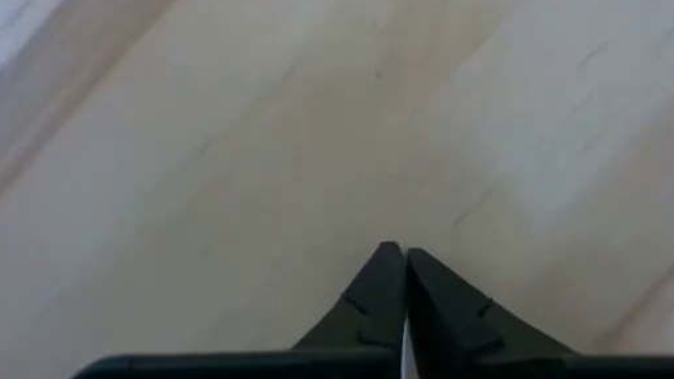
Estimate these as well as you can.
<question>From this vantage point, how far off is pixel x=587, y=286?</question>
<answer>102 mm</answer>
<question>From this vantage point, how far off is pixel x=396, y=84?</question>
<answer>104 mm</answer>
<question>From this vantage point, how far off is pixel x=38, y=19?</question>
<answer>111 mm</answer>
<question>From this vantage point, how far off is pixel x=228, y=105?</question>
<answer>108 mm</answer>
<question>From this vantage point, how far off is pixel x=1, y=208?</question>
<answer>113 mm</answer>
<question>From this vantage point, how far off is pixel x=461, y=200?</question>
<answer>104 mm</answer>
